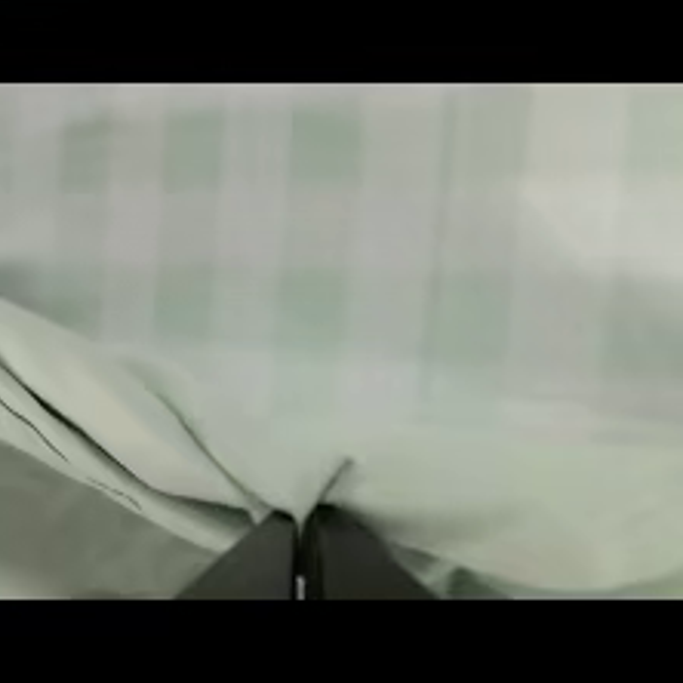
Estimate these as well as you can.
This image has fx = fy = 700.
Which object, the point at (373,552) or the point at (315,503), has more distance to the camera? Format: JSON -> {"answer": "point at (315,503)"}
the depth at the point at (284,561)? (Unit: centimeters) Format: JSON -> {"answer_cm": 14.8}
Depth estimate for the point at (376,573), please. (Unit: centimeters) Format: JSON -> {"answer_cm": 14.1}
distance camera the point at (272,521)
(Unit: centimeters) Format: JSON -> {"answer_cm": 17.1}
